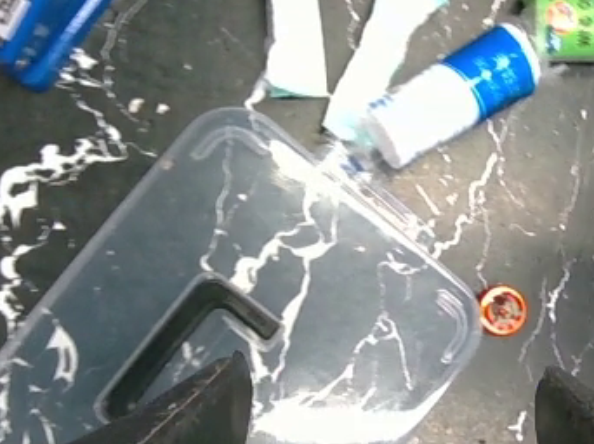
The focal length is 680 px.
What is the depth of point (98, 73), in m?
0.304
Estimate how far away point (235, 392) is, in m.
0.141
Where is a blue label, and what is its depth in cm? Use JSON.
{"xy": [497, 66], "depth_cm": 30.4}
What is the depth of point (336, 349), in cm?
33.4
